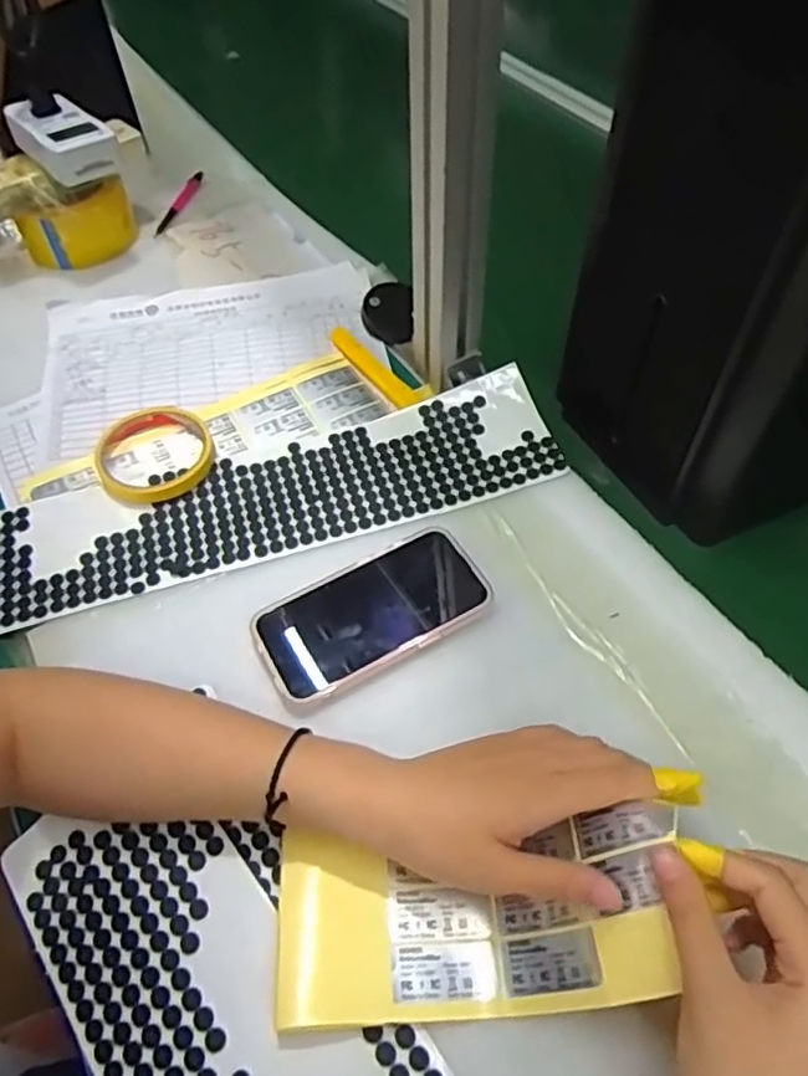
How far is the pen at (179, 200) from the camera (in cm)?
81.0
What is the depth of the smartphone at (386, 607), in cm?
48.7
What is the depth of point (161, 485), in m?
0.574
